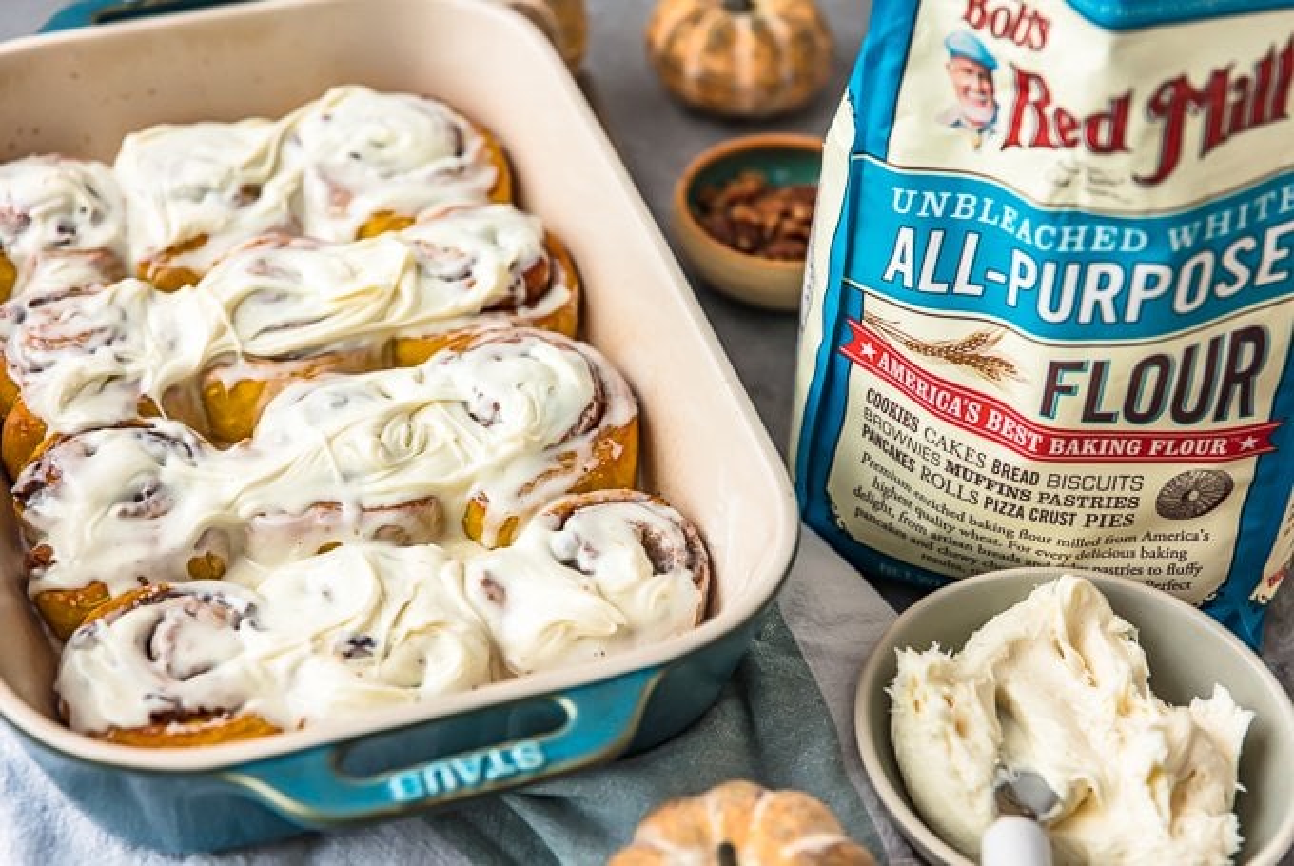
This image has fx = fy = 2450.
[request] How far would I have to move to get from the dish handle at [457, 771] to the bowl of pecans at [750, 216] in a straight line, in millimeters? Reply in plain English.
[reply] The bowl of pecans at [750, 216] lies at a distance from the dish handle at [457, 771] of about 357 mm.
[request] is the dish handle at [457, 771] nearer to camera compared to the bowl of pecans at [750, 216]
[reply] Yes.
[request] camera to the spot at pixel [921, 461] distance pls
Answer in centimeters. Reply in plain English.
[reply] Along the camera's viewing axis, the spot at pixel [921, 461] is 86.1 cm out.
